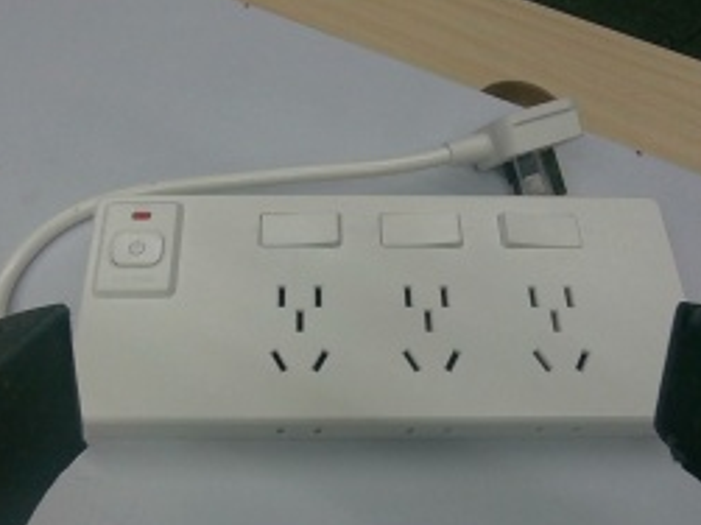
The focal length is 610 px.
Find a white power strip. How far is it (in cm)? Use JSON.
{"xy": [294, 316], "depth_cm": 20.8}
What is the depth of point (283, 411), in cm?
19.6
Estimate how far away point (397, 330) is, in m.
0.207
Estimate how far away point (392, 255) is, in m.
0.218
